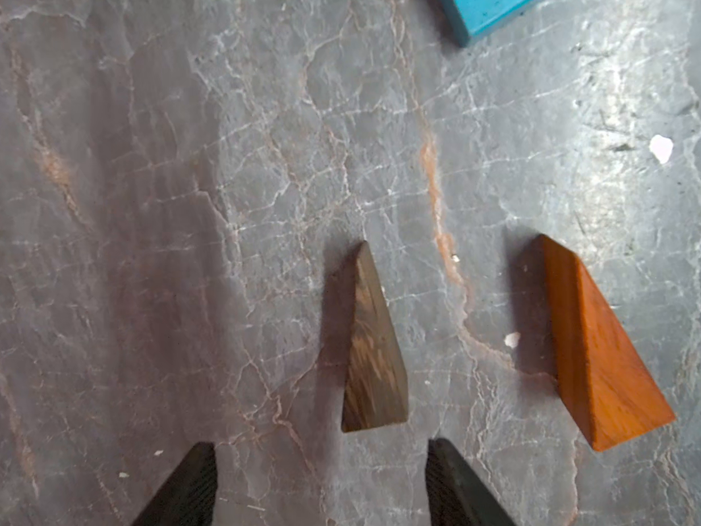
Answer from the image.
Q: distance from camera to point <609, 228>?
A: About 14.5 cm.
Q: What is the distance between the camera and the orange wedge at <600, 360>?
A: About 12.7 cm.
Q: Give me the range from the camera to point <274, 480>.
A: About 19.4 cm.
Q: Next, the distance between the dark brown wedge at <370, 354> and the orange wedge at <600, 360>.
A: About 7.1 cm.
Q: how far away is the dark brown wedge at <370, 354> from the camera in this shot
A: About 13.7 cm.
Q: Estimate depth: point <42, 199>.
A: About 17.2 cm.
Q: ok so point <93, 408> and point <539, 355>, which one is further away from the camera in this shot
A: Point <93, 408>.
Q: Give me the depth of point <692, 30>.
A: About 12.7 cm.
